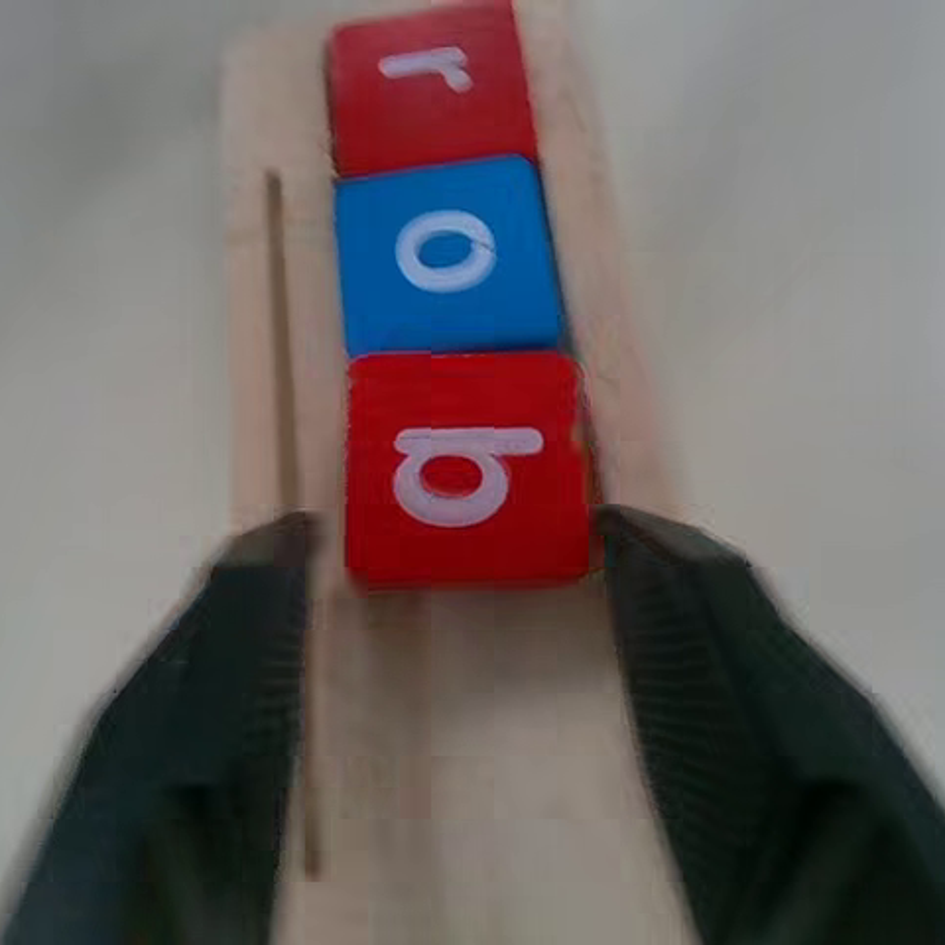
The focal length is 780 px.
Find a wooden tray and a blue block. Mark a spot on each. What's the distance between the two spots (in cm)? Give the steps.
Wooden tray: at (473, 806), depth ≈ 10.0 cm
Blue block: at (445, 256), depth ≈ 11.5 cm
Offset in the image plane ≈ 7.5 cm
Depth offset = 11.5 − 10.0 = 1.5 cm
Straight-line distance = √(offset in the image plane² + depth offset²) = √(7.5² + 1.5²) = 7.6 cm
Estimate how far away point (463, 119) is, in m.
0.124
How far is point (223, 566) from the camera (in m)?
0.090
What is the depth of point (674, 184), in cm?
12.9
